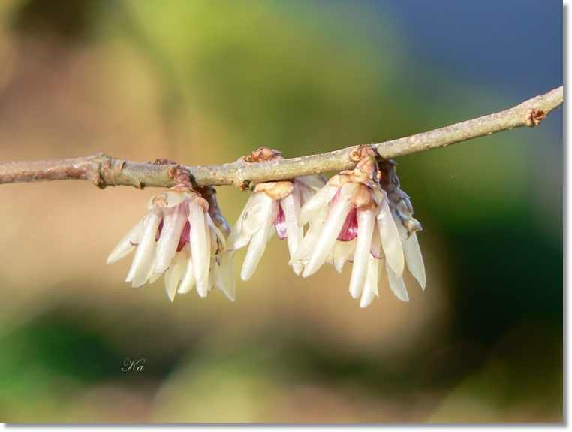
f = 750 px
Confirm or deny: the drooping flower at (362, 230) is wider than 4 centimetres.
No
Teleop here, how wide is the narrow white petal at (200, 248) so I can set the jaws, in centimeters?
0.3 centimetres, roughly.
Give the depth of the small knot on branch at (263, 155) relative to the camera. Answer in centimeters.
That's 11.5 centimetres.
